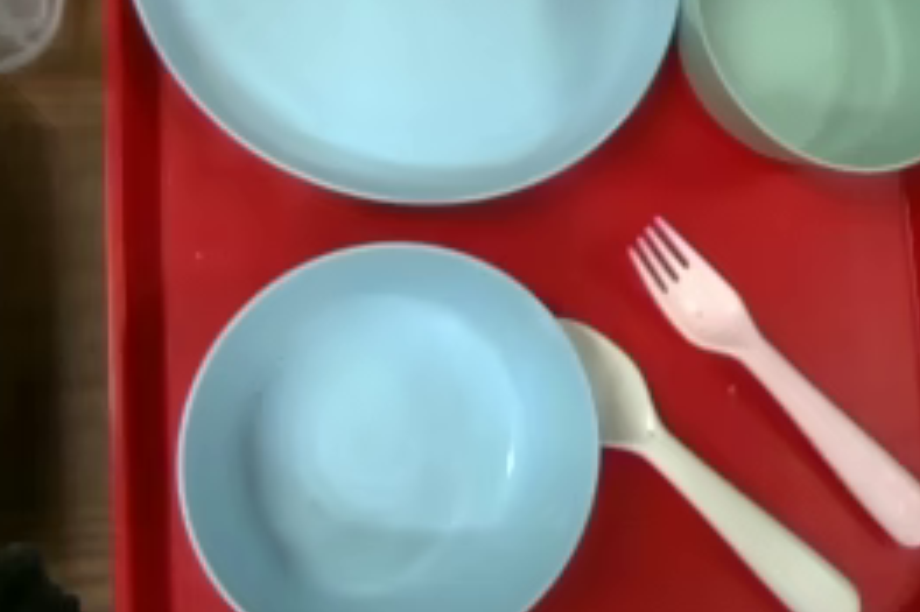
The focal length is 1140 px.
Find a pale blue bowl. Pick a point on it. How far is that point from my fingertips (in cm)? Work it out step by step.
Where the fingertips would meet: at (610, 603), depth ≈ 9.5 cm
Pale blue bowl: at (390, 410), depth ≈ 36.7 cm
Forward = object depth − fingertip depth = 36.7 − 9.5 = 27.2 cm
Right of the fingertips ≈ -7.4 cm
Down from the fingertips ≈ 3.4 cm
Distance = √(forward² + right² + down²) = √(27.2² + (-7.4)² + 3.4²) = 28.4 cm
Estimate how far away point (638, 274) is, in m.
0.402
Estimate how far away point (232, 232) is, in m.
0.362
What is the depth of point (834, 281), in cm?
42.9
